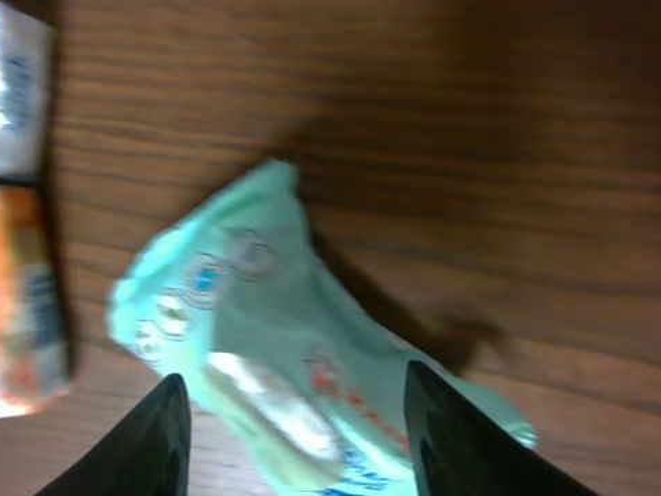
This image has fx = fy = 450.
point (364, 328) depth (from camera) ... 14cm
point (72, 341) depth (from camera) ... 15cm
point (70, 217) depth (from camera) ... 15cm
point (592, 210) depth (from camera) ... 14cm
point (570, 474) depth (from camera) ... 15cm
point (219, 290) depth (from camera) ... 11cm
